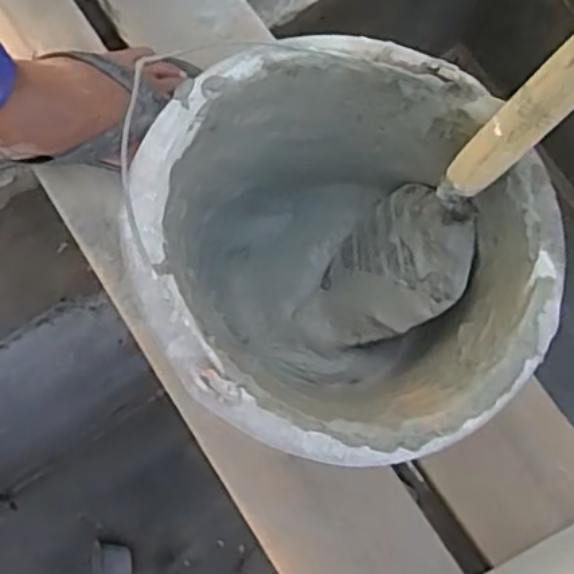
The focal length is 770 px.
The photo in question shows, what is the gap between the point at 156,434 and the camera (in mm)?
2755

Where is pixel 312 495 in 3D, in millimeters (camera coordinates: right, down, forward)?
(18, 149, 565)

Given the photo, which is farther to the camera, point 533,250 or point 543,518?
point 543,518

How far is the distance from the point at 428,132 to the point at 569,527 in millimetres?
296

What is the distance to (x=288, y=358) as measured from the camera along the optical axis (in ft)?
1.84

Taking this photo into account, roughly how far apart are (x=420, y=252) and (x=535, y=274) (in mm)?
102

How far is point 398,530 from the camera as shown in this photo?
0.56m

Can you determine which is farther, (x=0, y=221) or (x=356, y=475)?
(x=0, y=221)

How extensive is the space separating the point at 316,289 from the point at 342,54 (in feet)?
0.60

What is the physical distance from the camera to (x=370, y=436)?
41.5cm

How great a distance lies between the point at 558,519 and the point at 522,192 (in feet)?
0.82

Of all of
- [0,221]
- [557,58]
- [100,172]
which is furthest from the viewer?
[0,221]

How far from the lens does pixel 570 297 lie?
130.9 centimetres

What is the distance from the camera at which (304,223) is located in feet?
1.98

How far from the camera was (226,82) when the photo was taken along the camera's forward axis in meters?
0.47

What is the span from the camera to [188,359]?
41.9 cm

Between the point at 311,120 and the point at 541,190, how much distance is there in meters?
0.16

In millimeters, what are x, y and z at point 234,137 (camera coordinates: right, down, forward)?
(-35, -98, 502)

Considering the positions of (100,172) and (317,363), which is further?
(100,172)

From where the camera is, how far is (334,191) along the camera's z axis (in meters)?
0.59

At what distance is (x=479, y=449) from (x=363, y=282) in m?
0.15

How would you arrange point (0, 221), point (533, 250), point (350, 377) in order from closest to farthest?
point (533, 250) < point (350, 377) < point (0, 221)

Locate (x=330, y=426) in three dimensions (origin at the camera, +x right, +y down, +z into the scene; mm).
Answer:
(23, 74, 416)
